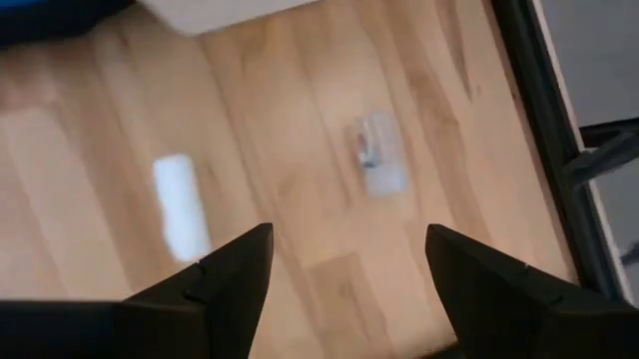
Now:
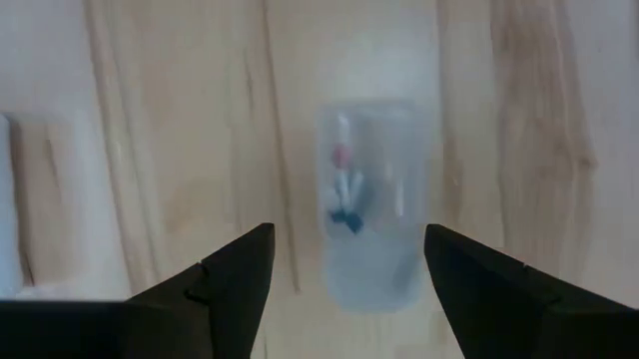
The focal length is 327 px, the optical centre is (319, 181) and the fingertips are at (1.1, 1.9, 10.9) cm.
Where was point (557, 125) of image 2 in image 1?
[440, 110]
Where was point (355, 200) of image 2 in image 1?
[372, 156]
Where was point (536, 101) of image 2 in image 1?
[430, 102]
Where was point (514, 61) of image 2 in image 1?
[417, 88]
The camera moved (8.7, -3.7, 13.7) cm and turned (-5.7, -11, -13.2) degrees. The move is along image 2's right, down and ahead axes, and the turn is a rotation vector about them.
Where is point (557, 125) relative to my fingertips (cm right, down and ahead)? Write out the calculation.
Same point in image 1: (440, 110)
Lens distortion: small, but the point shifts too little to triangulate reliably
Estimated depth: about 11.5 cm
Right of the camera = (x - centre x) * depth / focal length = (557 - 319) * 11.5 / 327 = 8.4 cm
Down from the camera = (y - centre y) * depth / focal length = (125 - 181) * 11.5 / 327 = -2.0 cm
Offset = (right, down, depth) - fingertips = (8.4, -2.0, 11.5) - (1.1, 1.9, 10.9) = (7.3, -3.9, 0.6) cm
Would closing now pinch that exact spot? no
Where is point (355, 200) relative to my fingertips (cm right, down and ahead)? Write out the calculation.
Same point in image 1: (372, 156)
Lens distortion: small
Without the rotation = (372, 156) rotated by (5.7, 11, 13.2) degrees = (448, 142)
Shift in x = 448 - 355 = 93 px
Pixels from centre = 448 - 319 = 129 px
Depth = (focal length * move right - pixels from centre * move ahead) / shift = (327 * 8.7 - 129 * 13.7) / 93 = (2844.9 - 1767.3) / 93 = 1077.6 / 93 = 11.6 cm
Right of the camera = (x - centre x) * depth / focal length = (355 - 319) * 11.6 / 327 = 1.3 cm
Down from the camera = (y - centre y) * depth / focal length = (200 - 181) * 11.6 / 327 = 0.7 cm
Offset = (right, down, depth) - fingertips = (1.3, 0.7, 11.6) - (1.1, 1.9, 10.9) = (0.2, -1.2, 0.7) cm
Would closing now pinch that exact spot? maybe
